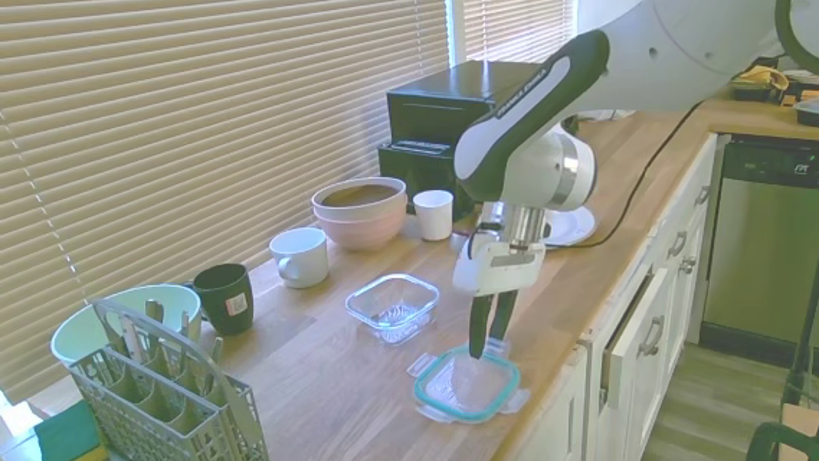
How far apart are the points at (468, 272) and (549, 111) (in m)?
0.25
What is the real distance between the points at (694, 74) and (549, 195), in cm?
23.3
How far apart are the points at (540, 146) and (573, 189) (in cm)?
6.8
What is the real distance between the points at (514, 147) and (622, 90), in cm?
13.4
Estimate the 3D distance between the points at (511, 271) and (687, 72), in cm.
39.2
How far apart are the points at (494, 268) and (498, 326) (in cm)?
13.1
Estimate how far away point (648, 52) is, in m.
0.50
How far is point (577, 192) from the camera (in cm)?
69.3
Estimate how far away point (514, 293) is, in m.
0.85
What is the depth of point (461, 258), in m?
0.74
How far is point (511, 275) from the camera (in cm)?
81.6
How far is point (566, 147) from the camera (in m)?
0.69
